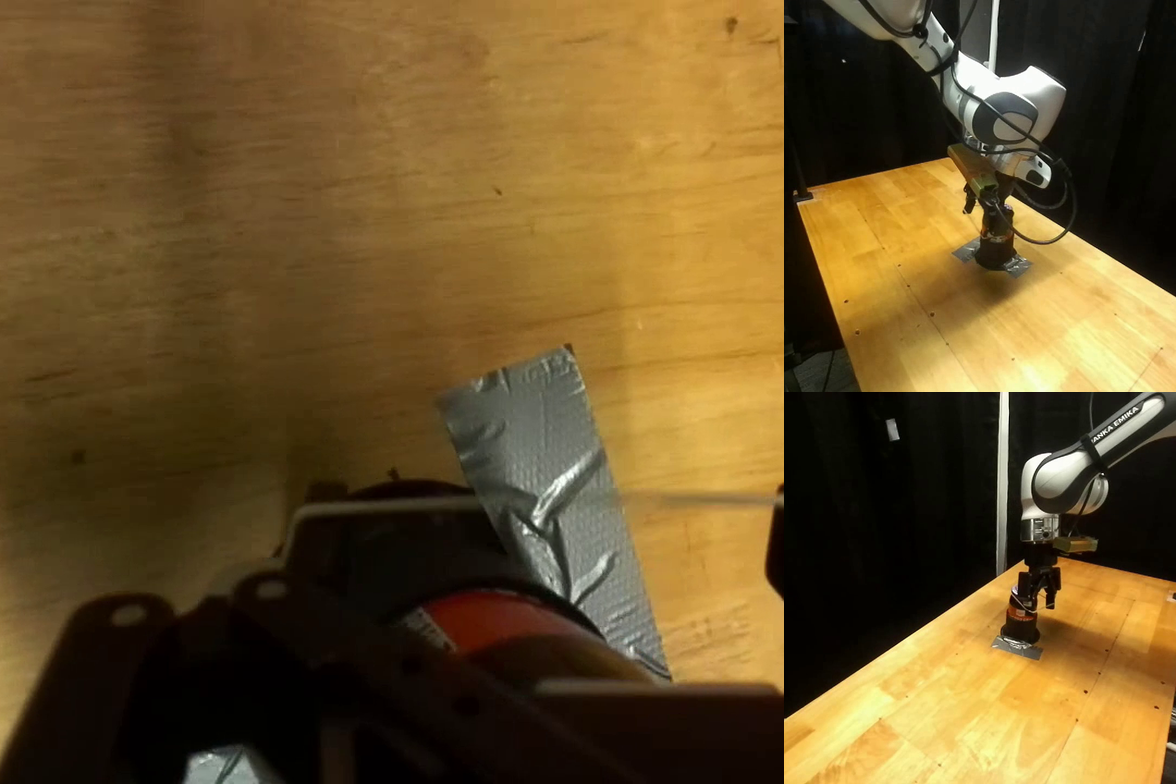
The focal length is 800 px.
Distance of point (232, 503) from the lens?
[A] 24.4 cm [B] 52.4 cm
[A]
Work out how far point (360, 403) is from the camera's viewpoint.
[A] 25.0 cm [B] 38.0 cm
[A]
Please tell me the depth of point (643, 135) as seen from the camera.
[A] 26.2 cm [B] 47.4 cm [C] 14.4 cm
[A]
